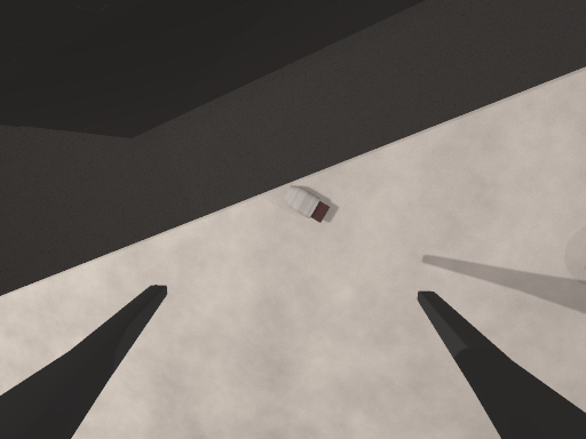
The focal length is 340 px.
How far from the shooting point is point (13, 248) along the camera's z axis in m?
1.206

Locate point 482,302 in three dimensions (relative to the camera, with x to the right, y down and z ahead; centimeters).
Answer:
(14.2, 6.2, 25.5)

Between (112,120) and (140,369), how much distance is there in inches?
29.35

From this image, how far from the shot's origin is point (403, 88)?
91.5cm

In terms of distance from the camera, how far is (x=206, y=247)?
0.285 m

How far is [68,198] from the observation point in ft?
3.730

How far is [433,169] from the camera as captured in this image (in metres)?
0.246

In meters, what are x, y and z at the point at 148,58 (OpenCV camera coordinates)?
(-0.272, -0.302, 0.638)

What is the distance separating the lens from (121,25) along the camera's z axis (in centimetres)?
51.5

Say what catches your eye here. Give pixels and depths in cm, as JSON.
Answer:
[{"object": "plug", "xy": [306, 204], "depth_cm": 25.5}]

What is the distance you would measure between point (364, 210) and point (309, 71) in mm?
800

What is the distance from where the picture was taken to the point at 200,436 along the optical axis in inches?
12.46

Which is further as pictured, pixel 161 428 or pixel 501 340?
pixel 161 428

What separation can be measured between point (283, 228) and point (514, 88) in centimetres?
90.2

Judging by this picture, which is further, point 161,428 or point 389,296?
point 161,428

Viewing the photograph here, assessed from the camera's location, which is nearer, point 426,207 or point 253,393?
point 426,207

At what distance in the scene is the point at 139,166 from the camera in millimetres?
1077

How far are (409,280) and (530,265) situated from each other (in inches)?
3.34
